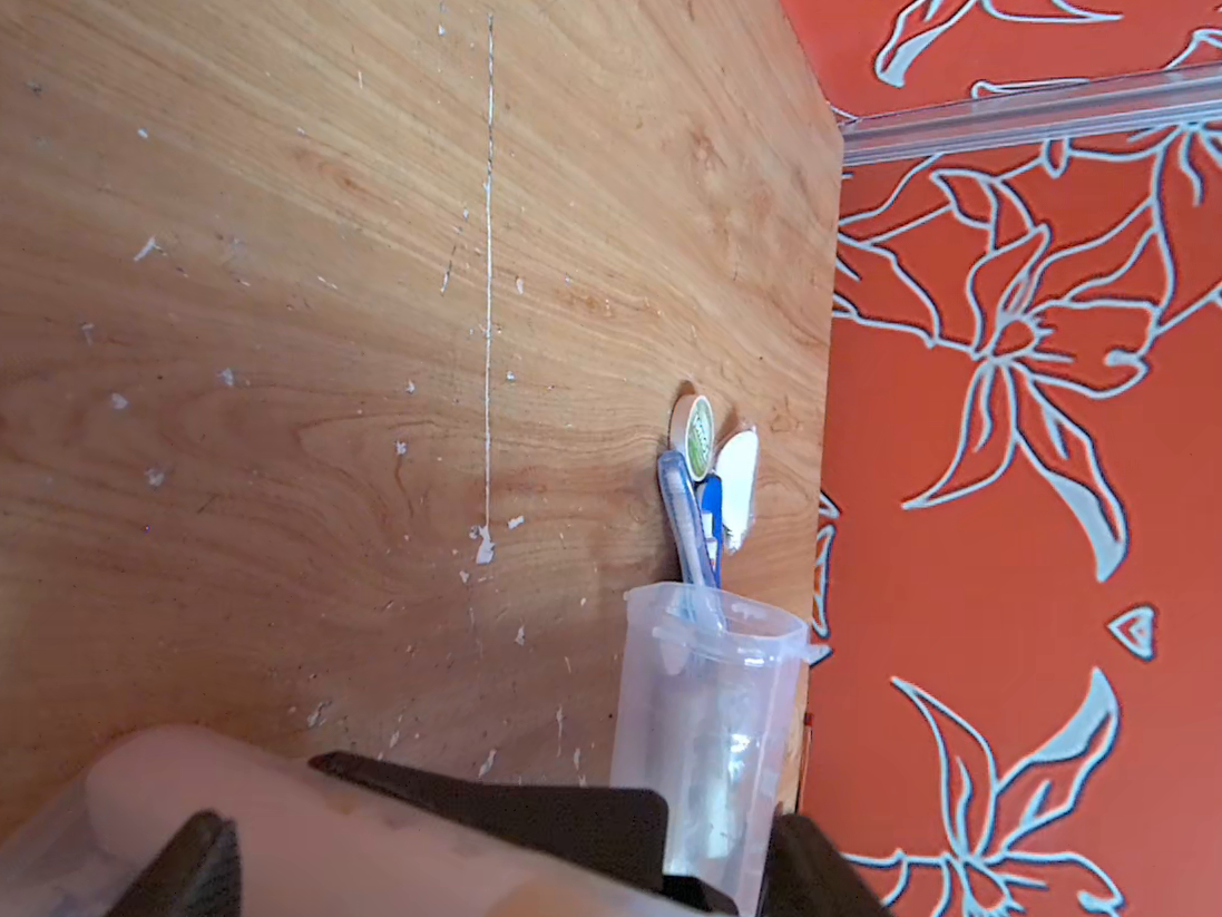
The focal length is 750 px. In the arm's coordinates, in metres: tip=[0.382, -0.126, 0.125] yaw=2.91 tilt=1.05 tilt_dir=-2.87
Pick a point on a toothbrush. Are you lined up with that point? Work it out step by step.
Toothbrush: at (690, 525)
Going straight down, the gripper lands at: (78, 680)
Offset right in the picture ≈ 0.302 m
Offset up in the picture ≈ -0.009 m, ignoring height (the point only appears above the landing spot because of the viewpoint)
Picture right, in the arm's axes = (cos(yaw), sin(yaw)) = (cos(2.91), sin(2.91)) = (-0.973, 0.230)
Picture up, in the arm's axes = (-sin(yaw), cos(yaw)) = (-0.230, -0.973)
Move = offset right · picture right + offset up · picture up = 0.302 · (-0.973, 0.230) + (-0.009) · (-0.230, -0.973) = (-0.292, 0.078) m
Goal = tip + move = (0.382, -0.126) + (-0.292, 0.078) = (0.090, -0.048) m
Length of the move = √((-0.292)² + 0.078²) = 0.302 m
Lined up (within 0.02 m)? 0.302 ≥ 0.02, so no
